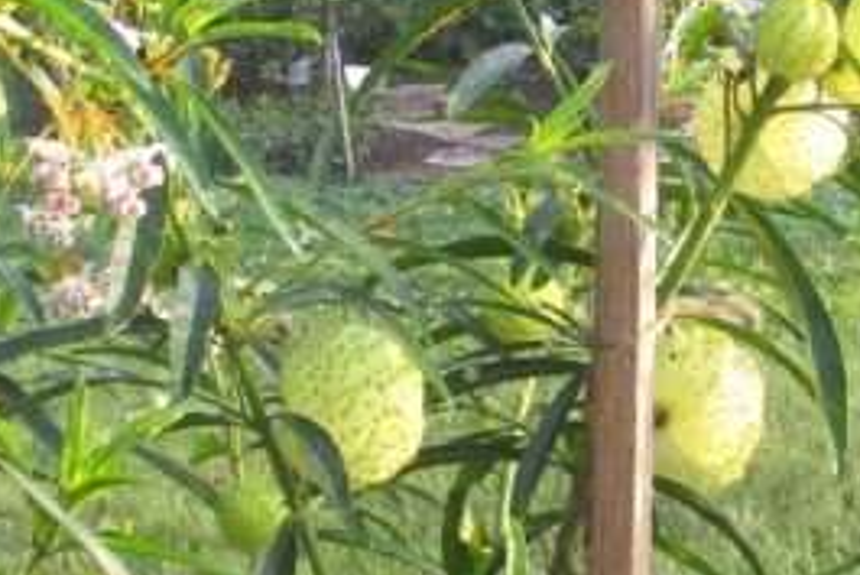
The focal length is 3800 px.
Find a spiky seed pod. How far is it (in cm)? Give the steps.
Location: (355, 391)
Opposite edges: (309, 316), (400, 469)
Size in pixels = sqrt((400 - 309)^2 + (469 - 316)^2) = 178 px
Real size ≈ 6.8 cm
Depth = focal length * real size / size in pixels = 3800 * 6.8 / 178 = 145.2 cm
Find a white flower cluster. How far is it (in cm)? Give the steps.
Location: (89, 186)
Opposite edges: (21, 209), (167, 167)
Size in pixels = sqrt((167 - 21)^2 + (209 - 167)^2) = 152 px
Real size ≈ 5.2 cm
Depth = focal length * real size / size in pixels = 3800 * 5.2 / 152 = 130.0 cm
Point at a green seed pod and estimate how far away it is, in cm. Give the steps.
Location: (705, 404)
Opposite edges: (696, 316), (709, 488)
Size in pixels = sqrt((709 - 696)^2 + (488 - 316)^2) = 172 px
Real size ≈ 7.3 cm
Depth = focal length * real size / size in pixels = 3800 * 7.3 / 172 = 161.3 cm
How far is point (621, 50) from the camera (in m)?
1.549
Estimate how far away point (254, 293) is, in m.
1.478
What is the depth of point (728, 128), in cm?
150.2
